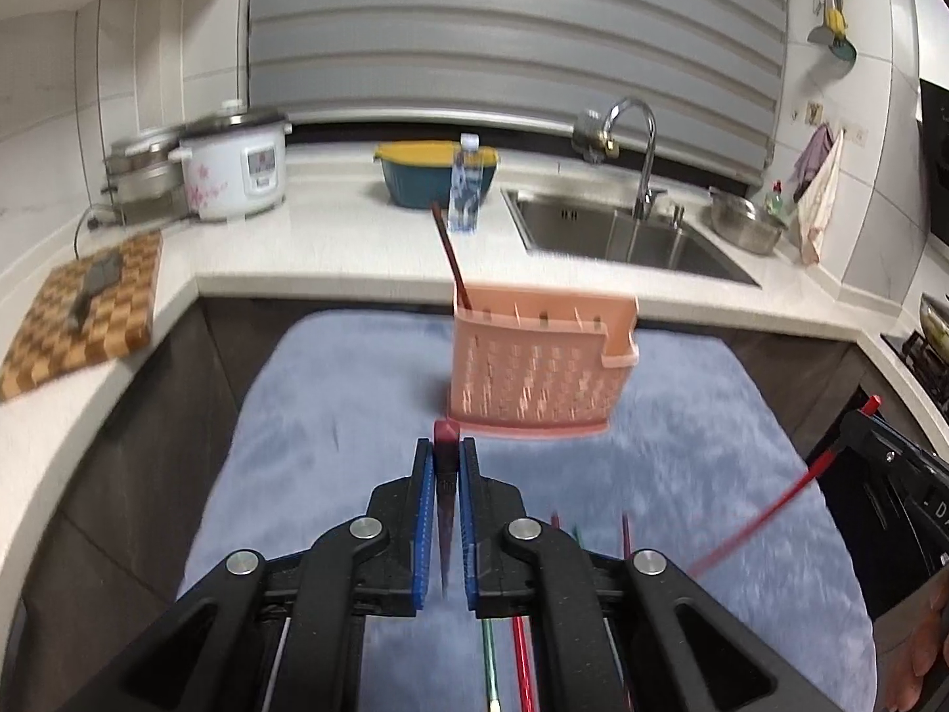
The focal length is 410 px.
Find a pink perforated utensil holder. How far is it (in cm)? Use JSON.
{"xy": [541, 364], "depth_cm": 36.1}
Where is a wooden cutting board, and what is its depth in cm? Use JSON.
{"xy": [129, 325], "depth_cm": 40.1}
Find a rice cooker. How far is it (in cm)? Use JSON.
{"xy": [231, 153], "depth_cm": 64.7}
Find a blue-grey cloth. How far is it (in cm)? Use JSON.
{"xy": [694, 452], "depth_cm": 38.4}
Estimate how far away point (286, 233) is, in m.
0.695
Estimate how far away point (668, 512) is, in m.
0.327
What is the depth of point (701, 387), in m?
0.481
